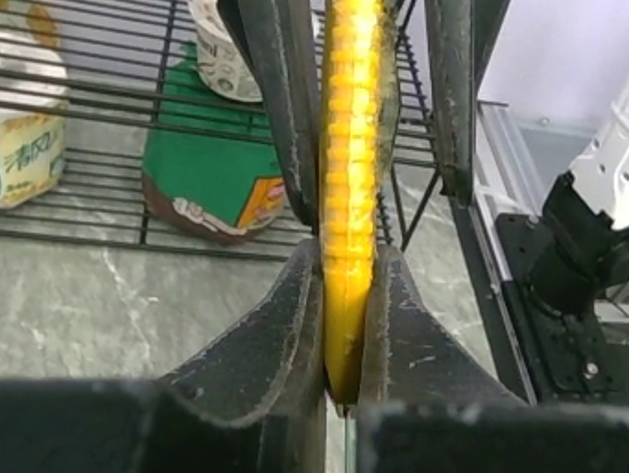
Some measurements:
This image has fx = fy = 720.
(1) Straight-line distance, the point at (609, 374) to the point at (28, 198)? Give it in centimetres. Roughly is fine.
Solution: ~50 cm
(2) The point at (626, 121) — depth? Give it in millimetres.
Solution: ~489 mm
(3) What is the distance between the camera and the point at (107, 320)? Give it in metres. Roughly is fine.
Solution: ~0.56 m
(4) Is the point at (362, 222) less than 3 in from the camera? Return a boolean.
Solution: false
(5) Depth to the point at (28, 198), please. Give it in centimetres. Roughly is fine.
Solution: ~59 cm
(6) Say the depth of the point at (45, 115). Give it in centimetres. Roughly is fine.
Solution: ~54 cm
